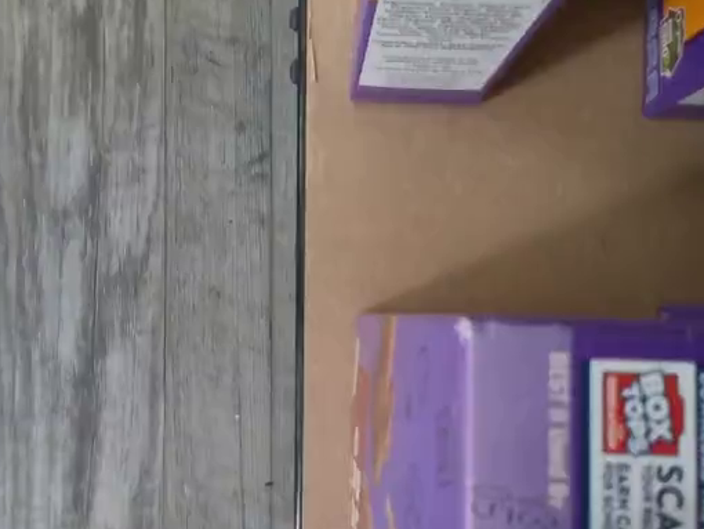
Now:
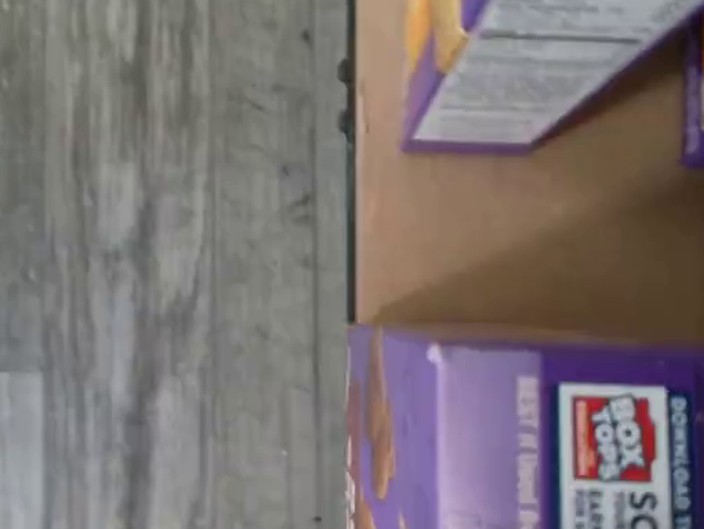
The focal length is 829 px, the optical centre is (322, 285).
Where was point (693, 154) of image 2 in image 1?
[654, 101]
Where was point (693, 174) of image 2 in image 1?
[653, 127]
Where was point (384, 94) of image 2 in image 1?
[334, 41]
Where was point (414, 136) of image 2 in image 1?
[360, 82]
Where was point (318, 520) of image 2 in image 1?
[270, 484]
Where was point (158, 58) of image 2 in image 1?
[109, 9]
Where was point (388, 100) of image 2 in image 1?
[339, 47]
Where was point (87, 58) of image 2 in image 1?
[36, 8]
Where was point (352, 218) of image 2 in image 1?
[302, 171]
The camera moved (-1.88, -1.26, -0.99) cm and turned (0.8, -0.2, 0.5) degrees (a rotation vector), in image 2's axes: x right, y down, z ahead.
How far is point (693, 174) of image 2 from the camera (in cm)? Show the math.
Same point in image 1: (653, 127)
Lens distortion: small
Without the rotation = (653, 127) rotated by (-0.8, 0.2, -0.5) degrees = (654, 136)
Shift in x = 654 − 693 = -39 px
Pixels from centre = 654 − 322 = 332 px
Depth = (focal length × move right − pixels from centre × move ahead) ÷ shift = (829 × (-1.88) − 332 × (-0.99)) ÷ (-39) = (-1558.52 − (-328.68)) ÷ (-39) = -1229.84 ÷ (-39) = 31.5 cm
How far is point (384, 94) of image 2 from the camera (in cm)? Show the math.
Same point in image 1: (334, 41)
Lens distortion: small
Without the rotation = (334, 41) rotated by (-0.8, 0.2, -0.5) degrees = (335, 53)
Shift in x = 335 − 384 = -49 px
Pixels from centre = 335 − 322 = 13 px
Depth = (focal length × move right − pixels from centre × move ahead) ÷ shift = (829 × (-1.88) − 13 × (-0.99)) ÷ (-49) = (-1558.52 − (-12.87)) ÷ (-49) = -1545.65 ÷ (-49) = 31.5 cm
